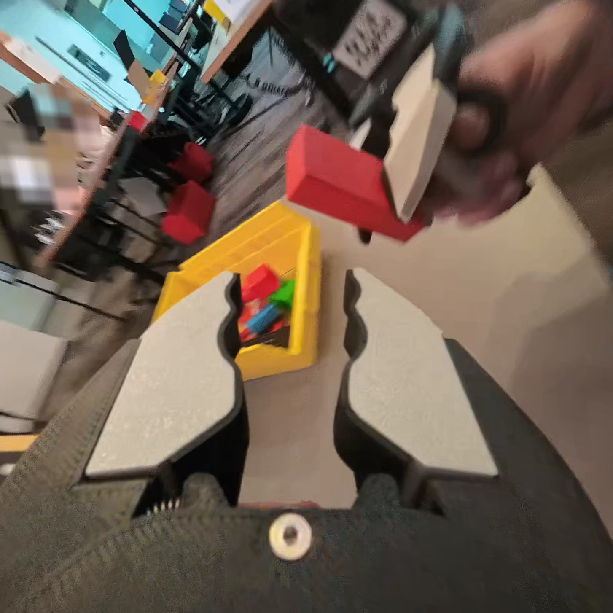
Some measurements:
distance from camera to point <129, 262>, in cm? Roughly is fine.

243cm

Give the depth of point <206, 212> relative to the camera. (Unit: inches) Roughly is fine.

110in

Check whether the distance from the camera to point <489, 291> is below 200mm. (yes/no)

No

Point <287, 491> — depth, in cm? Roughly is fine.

38cm

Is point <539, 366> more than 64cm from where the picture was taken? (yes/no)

No

